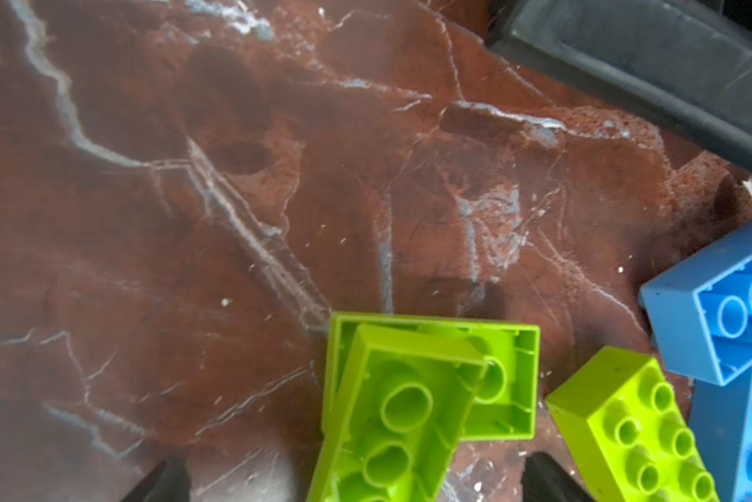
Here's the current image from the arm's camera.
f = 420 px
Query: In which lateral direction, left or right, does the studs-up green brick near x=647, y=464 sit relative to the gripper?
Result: Right
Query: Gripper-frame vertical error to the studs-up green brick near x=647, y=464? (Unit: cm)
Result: Down: 2.6 cm
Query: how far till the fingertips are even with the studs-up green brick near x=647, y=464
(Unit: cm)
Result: Approximately 2.2 cm
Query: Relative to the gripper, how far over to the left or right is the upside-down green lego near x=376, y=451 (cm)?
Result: Right: 0.5 cm
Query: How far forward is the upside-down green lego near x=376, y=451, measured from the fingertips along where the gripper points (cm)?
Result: Approximately 0.9 cm
